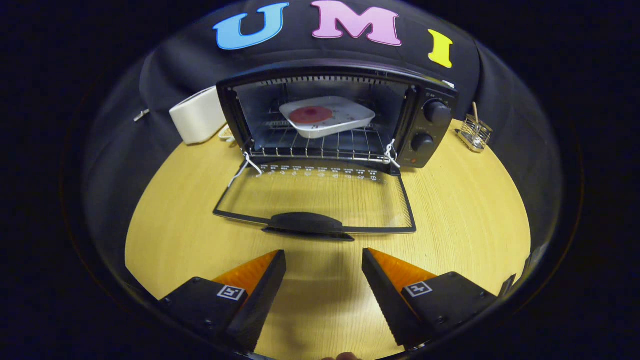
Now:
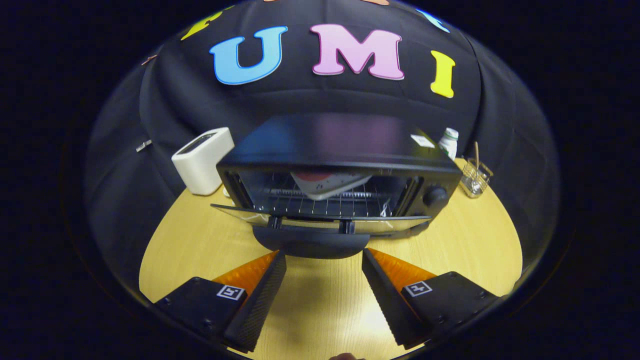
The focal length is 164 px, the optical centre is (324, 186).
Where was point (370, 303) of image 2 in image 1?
hidden
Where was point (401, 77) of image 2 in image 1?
[398, 44]
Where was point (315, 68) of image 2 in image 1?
[314, 33]
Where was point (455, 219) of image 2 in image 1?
[461, 171]
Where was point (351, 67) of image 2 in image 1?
[350, 33]
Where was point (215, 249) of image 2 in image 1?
[203, 194]
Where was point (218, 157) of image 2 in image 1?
[214, 110]
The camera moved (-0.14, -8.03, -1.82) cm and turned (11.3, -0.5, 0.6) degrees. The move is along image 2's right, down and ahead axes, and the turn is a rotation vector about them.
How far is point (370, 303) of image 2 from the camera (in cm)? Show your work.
Match in image 1: hidden, so can't triangulate
Depth ≈ 18.1 cm
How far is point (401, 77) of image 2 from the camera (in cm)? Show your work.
Match in image 1: (398, 44)
Lens distortion: too large to triangulate
Depth ≈ 48.7 cm
